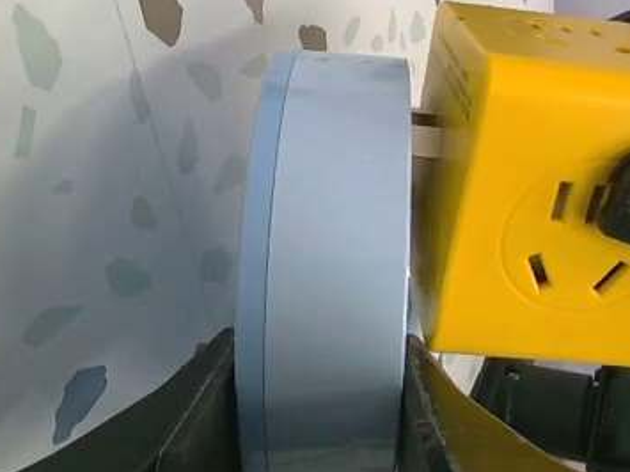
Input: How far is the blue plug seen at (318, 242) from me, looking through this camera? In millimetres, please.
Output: Roughly 112 mm.
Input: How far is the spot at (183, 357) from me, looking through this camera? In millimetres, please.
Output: Roughly 196 mm.
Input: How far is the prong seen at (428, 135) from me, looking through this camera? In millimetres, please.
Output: Roughly 136 mm.
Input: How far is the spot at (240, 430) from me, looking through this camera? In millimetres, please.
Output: Roughly 117 mm.
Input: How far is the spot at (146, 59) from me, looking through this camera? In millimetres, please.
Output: Roughly 172 mm.
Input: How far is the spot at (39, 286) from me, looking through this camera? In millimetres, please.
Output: Roughly 151 mm.
